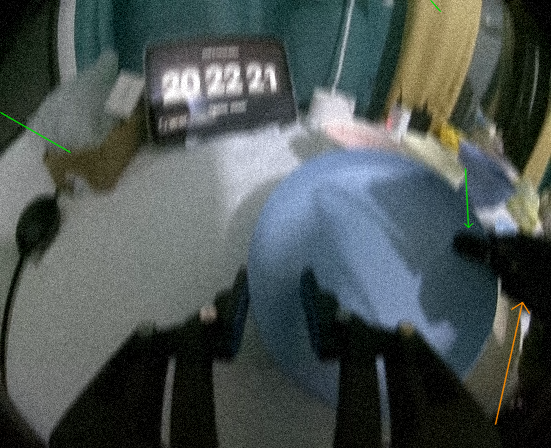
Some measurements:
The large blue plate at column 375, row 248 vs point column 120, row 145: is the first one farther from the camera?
No.
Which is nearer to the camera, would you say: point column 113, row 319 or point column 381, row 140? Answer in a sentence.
The nearer one is point column 113, row 319.
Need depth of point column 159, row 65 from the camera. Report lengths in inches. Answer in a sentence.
That's 8.5 inches.
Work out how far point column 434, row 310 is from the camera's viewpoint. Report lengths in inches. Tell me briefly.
4.3 inches from the camera.
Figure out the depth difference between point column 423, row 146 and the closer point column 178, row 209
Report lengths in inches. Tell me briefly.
2.9 inches, approximately.
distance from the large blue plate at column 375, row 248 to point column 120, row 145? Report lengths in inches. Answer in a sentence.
It's about 12.1 inches.
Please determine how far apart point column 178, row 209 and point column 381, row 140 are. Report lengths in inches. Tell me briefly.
Looks like 11.3 inches.
